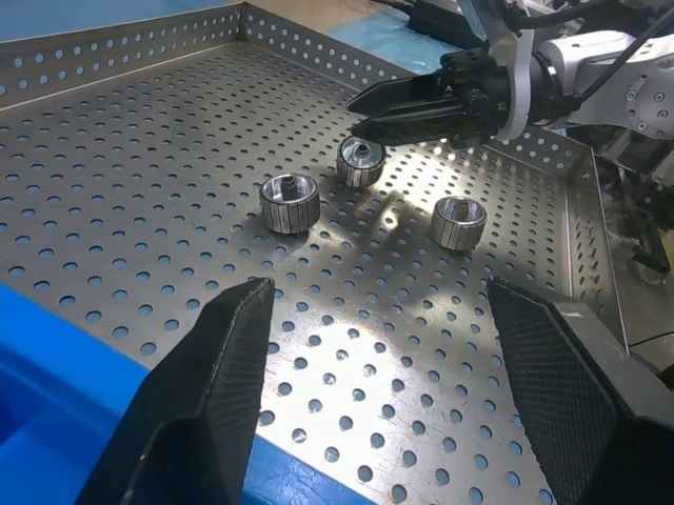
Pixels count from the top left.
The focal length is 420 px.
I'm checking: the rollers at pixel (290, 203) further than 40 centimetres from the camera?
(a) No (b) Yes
a
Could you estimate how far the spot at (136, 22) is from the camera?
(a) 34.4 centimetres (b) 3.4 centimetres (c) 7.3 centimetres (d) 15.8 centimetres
a
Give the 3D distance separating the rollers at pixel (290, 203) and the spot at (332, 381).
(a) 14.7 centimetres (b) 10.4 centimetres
b
